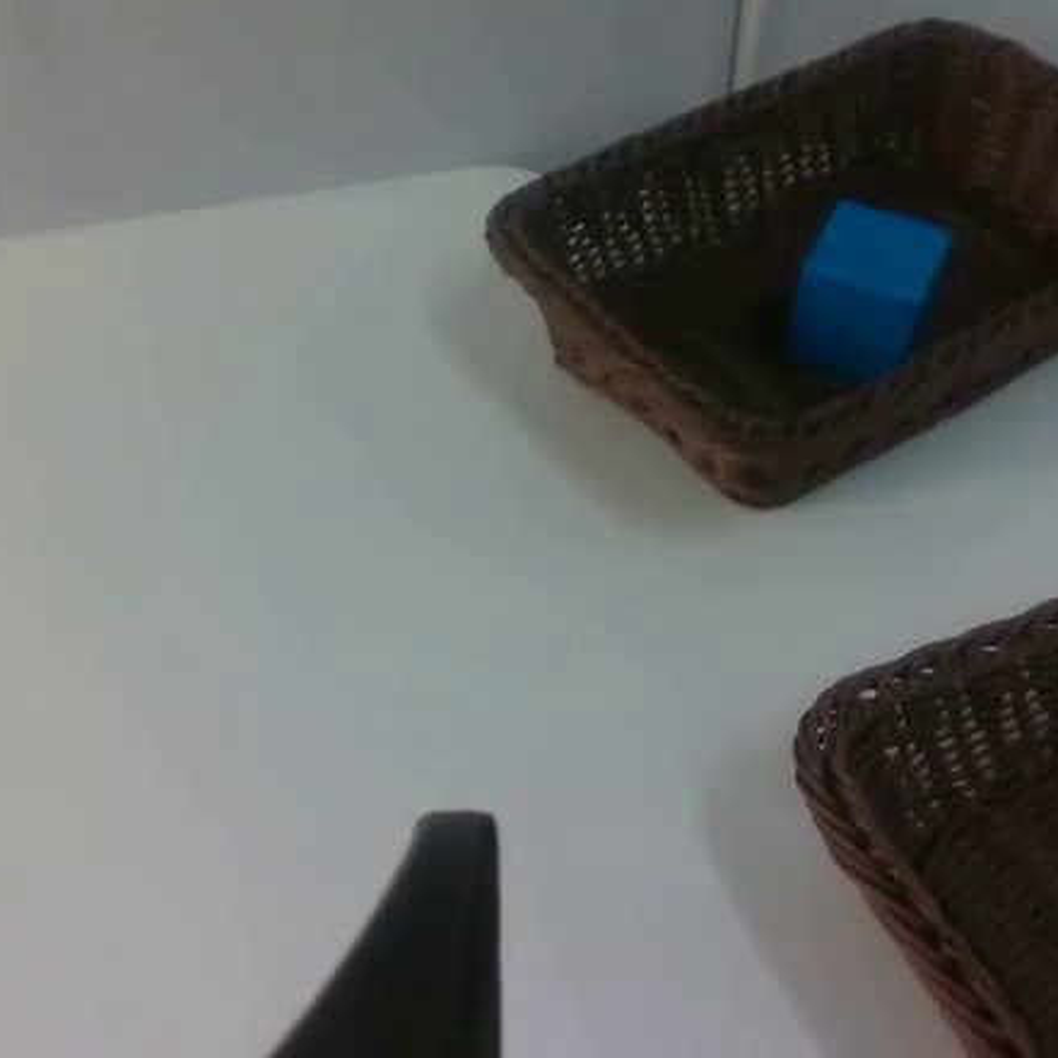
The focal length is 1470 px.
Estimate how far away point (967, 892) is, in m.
0.470
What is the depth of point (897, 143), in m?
0.737
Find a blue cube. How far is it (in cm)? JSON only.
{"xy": [868, 290], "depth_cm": 59.1}
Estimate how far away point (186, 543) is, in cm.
59.7
